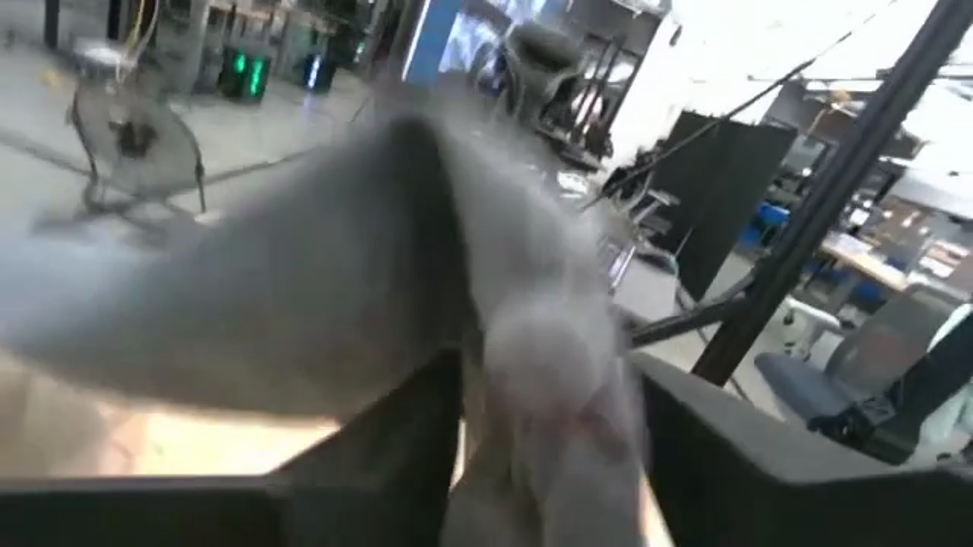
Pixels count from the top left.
Seen from the wrist camera, the grey cloth @ x=406, y=256 sits off the gripper axis vertically, at 0.8 inches up.
The lateral correction needed for the grey cloth @ x=406, y=256 is to the left.
Only counting the approach direction, the grey cloth @ x=406, y=256 is forward of the fingertip plane by 0.5 inches.
